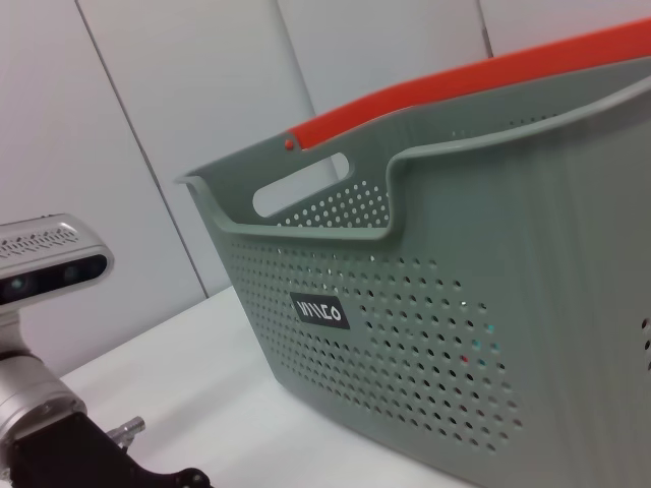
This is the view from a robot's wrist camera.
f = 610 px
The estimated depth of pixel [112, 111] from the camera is 29.7 inches.
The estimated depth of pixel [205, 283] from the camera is 33.1 inches.
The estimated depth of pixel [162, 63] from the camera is 30.6 inches.
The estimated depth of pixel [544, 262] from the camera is 9.5 inches.
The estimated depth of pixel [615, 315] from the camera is 9.6 inches.
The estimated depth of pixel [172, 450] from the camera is 19.4 inches.
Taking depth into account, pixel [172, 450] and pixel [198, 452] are 1.1 inches apart.
